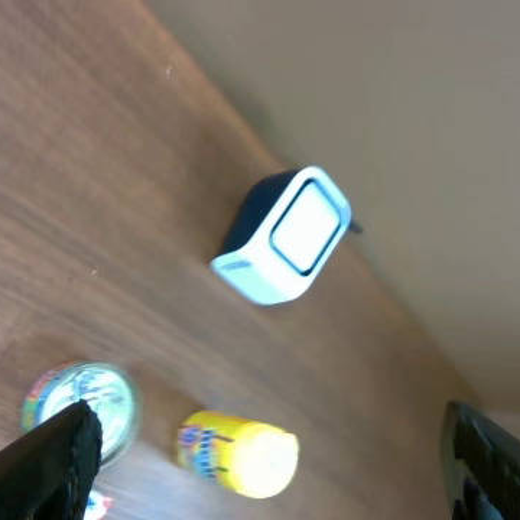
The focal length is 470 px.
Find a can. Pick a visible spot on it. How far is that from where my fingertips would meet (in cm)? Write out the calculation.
Where the fingertips would meet: at (265, 426), depth ≈ 9.5 cm
Can: at (236, 449), depth ≈ 36.1 cm
Forward = object depth - fingertip depth = 36.1 - 9.5 = 26.6 cm
Right of the fingertips ≈ -2.6 cm
Down from the fingertips ≈ 11.2 cm
Straight-line distance = sqrt(forward^2 + right^2 + down^2) = sqrt(26.6^2 + (-2.6)^2 + 11.2^2) = 29.0 cm
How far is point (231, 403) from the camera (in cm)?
46.3
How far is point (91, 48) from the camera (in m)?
0.39
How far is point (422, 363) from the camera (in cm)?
77.5
